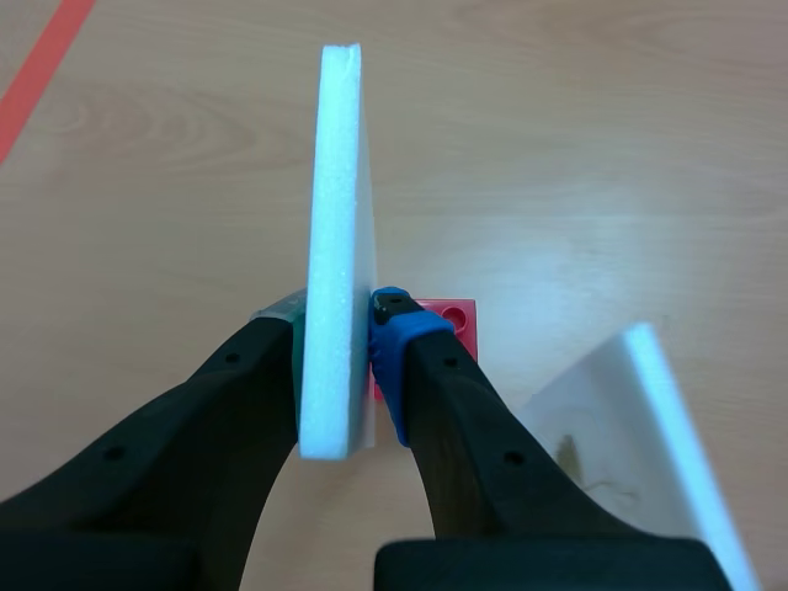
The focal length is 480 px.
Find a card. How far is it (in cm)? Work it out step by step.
Position in the image: (335, 246)
Endpoints: (334, 460), (344, 46)
Size in pixels = √((344 − 334)² + (460 − 46)²) = 414 px
True size ≈ 8.2 cm
Depth = focal length × true size / size in pixels = 480 × 8.2 / 414 = 9.5 cm
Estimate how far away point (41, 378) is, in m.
0.194
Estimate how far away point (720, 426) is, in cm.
18.0
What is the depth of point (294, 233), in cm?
21.6
